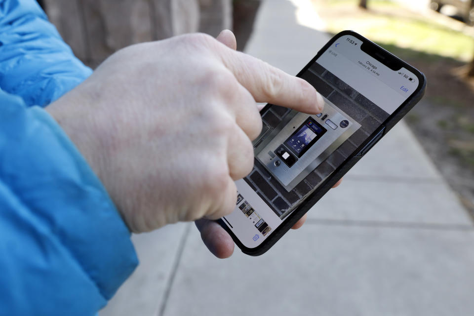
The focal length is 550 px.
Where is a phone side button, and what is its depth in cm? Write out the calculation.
Pixel: (371, 142)
Opposite edges: (359, 156), (384, 126)
Span in the image = √((384 - 359)² + (156 - 126)²) = 39 px
Physical span ≈ 2.4 cm
Distance from the camera = focal length × physical span / span in the image = 550 × 2.4 / 39 = 33.8 cm
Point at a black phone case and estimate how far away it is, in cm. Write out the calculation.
Pixel: (344, 165)
Opposite edges: (259, 254), (401, 60)
Span in the image = √((401 - 259)² + (254 - 60)²) = 240 px
Physical span ≈ 14.9 cm
Distance from the camera = focal length × physical span / span in the image = 550 × 14.9 / 240 = 34.1 cm
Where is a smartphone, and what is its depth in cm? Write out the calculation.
Pixel: (319, 137)
Opposite edges: (234, 240), (388, 52)
Span in the image = √((388 - 234)² + (240 - 52)²) = 243 px
Physical span ≈ 15.5 cm
Distance from the camera = focal length × physical span / span in the image = 550 × 15.5 / 243 = 35.1 cm
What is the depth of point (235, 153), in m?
0.256
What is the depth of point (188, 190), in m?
0.241
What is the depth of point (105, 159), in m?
0.237
